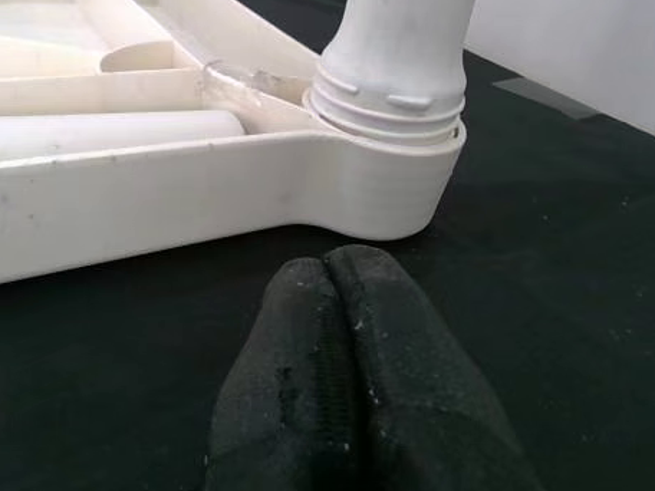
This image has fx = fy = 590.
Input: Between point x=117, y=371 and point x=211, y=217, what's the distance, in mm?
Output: Best guess: 57 mm.
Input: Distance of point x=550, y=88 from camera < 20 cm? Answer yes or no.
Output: No.
